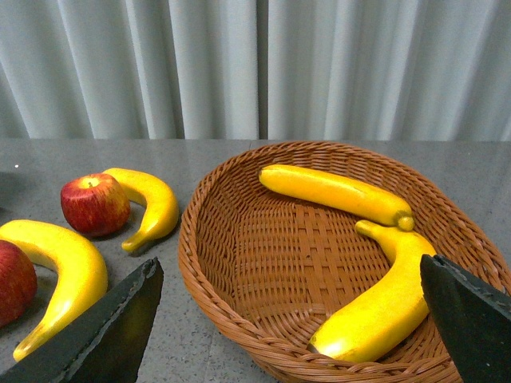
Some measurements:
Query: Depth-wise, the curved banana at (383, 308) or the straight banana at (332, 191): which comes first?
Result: the curved banana
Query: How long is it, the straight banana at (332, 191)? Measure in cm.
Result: approx. 17.8 cm
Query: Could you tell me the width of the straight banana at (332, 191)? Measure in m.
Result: approx. 0.039 m
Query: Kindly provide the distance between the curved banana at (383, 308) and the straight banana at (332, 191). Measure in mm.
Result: approx. 176 mm
